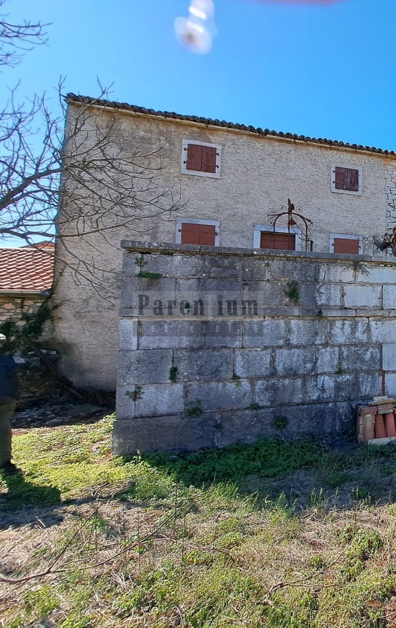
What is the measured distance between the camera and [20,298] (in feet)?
21.7

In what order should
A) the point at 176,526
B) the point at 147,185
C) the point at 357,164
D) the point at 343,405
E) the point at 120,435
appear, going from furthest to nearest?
the point at 357,164 → the point at 147,185 → the point at 343,405 → the point at 120,435 → the point at 176,526

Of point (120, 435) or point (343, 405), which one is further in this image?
point (343, 405)

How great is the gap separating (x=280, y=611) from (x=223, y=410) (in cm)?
194

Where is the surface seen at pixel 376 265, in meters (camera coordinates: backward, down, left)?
(-3.96, -0.63, -2.35)

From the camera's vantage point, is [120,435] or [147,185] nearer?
[120,435]

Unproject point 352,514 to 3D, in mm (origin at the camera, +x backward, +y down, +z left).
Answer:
(-2311, 1534, -1182)

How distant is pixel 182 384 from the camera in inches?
132

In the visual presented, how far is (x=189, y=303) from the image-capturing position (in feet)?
11.2

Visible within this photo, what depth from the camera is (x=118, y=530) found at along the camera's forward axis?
6.79 ft

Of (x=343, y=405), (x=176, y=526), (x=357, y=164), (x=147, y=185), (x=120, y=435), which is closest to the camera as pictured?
(x=176, y=526)

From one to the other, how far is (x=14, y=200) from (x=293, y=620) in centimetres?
434

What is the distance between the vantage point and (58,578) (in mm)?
1664

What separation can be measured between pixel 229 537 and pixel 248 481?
783 mm

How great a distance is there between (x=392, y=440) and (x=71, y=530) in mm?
3587

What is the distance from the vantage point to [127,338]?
3.23 m

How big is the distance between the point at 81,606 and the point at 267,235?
7854 millimetres

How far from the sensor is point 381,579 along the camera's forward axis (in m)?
1.75

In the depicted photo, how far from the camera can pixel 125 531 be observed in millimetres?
2068

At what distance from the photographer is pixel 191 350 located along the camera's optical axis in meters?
3.39

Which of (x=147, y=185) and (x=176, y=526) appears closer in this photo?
(x=176, y=526)

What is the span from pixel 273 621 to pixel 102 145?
4.76 meters

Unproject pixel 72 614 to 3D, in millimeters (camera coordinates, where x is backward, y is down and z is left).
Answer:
(-1472, 1464, 613)
